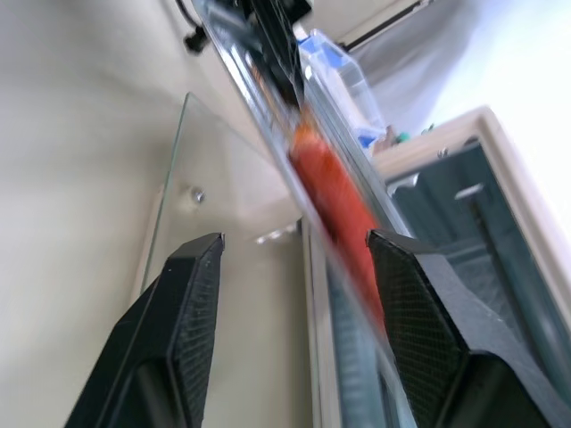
Q: please estimate depth for the spot at (529, 202)
Report lengths in m. No need to be exact.
A: 0.22 meters
Q: In three-dimensional space, how far apart are the spot at (488, 126) and the spot at (384, 233), in m? No need to be exact.
A: 0.21 meters
Q: The spot at (384, 233) and the spot at (128, 267): which one is nearer to the camera?
A: the spot at (384, 233)
Q: distance camera the spot at (335, 407)
Report lengths in m. No need to be exact.
A: 0.24 meters
Q: Looking at this photo, what's the depth of the spot at (442, 354), in m? No need to be exact.
A: 0.06 meters
